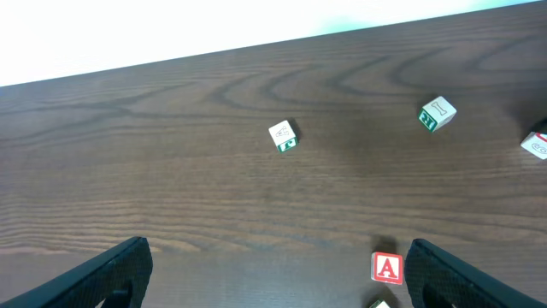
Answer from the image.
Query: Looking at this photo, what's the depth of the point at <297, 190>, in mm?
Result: 389 mm
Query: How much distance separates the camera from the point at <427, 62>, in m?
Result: 0.422 m
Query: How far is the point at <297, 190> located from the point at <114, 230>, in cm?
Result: 28.7 cm
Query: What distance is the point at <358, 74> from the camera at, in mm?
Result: 439 mm
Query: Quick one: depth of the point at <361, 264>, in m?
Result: 0.339 m
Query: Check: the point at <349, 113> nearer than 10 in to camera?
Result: no
